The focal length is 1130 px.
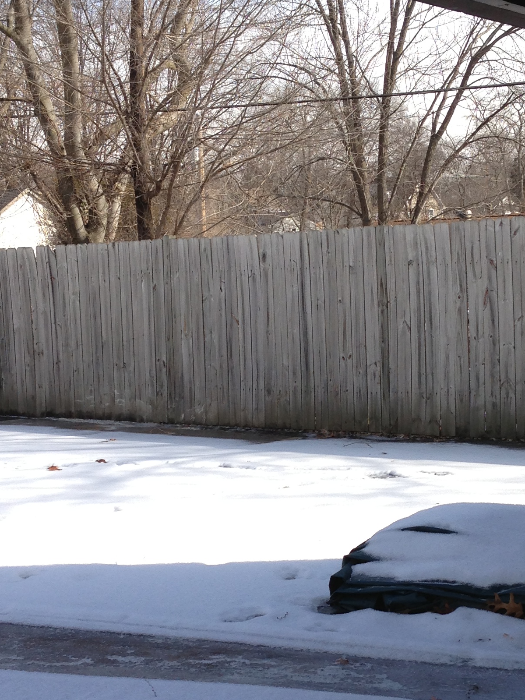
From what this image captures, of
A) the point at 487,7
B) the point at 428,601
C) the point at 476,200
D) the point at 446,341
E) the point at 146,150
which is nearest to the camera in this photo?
the point at 487,7

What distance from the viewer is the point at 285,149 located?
55.6 ft

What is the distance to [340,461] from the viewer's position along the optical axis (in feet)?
29.6

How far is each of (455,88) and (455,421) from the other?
8.28 meters

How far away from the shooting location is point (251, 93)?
16.2 m

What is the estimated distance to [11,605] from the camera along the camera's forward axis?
16.8 feet

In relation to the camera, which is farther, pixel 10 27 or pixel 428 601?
pixel 10 27

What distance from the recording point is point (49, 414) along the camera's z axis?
13252mm

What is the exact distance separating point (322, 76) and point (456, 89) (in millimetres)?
2003

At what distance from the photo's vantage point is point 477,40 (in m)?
16.6

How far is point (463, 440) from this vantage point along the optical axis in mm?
9972

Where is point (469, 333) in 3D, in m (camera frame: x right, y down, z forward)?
(1.82, -0.15, 9.82)

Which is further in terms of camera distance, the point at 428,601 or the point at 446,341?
the point at 446,341

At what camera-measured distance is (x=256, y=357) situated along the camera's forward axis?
36.8 ft

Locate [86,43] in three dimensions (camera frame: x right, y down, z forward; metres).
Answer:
(-2.40, -4.20, 16.09)

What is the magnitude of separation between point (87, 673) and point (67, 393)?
29.6 ft

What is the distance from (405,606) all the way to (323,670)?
2.38ft

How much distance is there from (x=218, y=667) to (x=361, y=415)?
6.55 metres

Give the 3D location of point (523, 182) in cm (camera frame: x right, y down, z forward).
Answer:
(442, -284, 1899)

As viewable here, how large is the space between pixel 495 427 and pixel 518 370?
57cm

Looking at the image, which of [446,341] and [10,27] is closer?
[446,341]

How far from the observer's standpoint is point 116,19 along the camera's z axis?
15711 millimetres

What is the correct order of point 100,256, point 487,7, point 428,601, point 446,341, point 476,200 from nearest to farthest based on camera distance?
point 487,7 → point 428,601 → point 446,341 → point 100,256 → point 476,200
